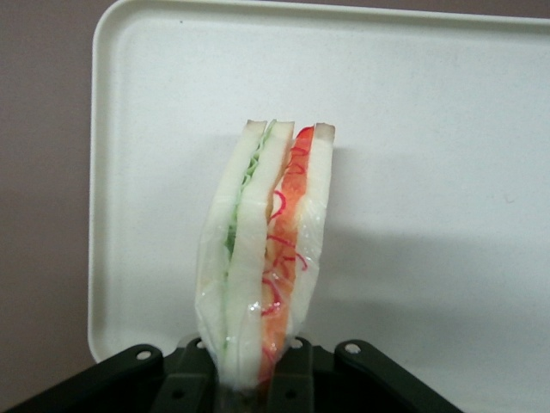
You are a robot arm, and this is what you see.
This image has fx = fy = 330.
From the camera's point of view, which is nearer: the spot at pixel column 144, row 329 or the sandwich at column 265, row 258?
The sandwich at column 265, row 258.
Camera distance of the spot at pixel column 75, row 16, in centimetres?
22.6 centimetres.
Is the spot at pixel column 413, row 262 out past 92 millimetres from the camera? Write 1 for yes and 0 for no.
1
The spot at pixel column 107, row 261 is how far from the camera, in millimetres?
242 millimetres.
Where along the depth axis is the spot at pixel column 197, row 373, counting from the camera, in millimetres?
98 millimetres.
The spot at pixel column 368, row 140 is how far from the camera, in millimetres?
219 millimetres.
